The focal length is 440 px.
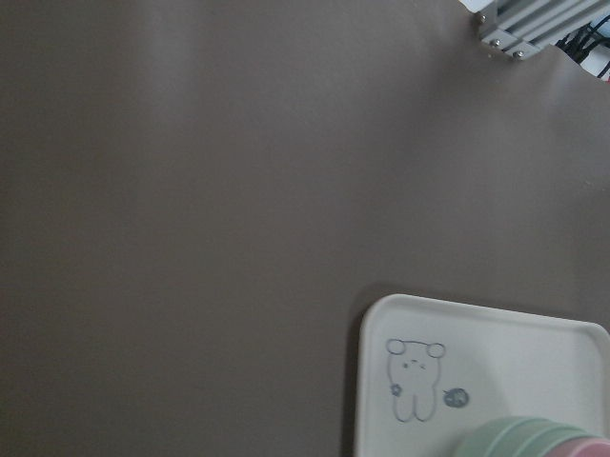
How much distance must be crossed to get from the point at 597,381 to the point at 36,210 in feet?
1.734

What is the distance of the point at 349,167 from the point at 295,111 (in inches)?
2.43

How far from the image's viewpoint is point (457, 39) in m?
0.432

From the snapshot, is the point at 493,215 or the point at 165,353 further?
the point at 493,215

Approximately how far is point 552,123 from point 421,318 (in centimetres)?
27.6

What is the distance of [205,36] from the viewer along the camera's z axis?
32.4cm

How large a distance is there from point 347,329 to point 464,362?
0.396 feet

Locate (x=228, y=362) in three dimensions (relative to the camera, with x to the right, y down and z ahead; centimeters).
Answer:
(-5.3, 9.0, 30.3)

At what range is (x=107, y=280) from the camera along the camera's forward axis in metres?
0.278

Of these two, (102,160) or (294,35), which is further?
(294,35)

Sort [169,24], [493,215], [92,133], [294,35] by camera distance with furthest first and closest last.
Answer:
1. [493,215]
2. [294,35]
3. [169,24]
4. [92,133]

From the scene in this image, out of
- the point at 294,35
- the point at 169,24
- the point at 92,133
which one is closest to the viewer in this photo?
the point at 92,133

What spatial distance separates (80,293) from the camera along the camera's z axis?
271mm

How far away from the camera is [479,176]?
0.424 meters

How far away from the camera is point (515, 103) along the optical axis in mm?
457

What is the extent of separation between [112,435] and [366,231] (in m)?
0.228

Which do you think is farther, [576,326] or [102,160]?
[576,326]

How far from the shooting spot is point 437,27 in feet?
1.386

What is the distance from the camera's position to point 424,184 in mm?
394

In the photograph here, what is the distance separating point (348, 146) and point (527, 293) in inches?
9.20

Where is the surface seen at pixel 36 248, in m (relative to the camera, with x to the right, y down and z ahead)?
(-0.160, 0.011, 0.264)

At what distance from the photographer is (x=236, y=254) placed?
1.034 ft

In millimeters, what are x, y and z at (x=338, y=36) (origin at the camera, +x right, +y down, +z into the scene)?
(28, -164, 374)
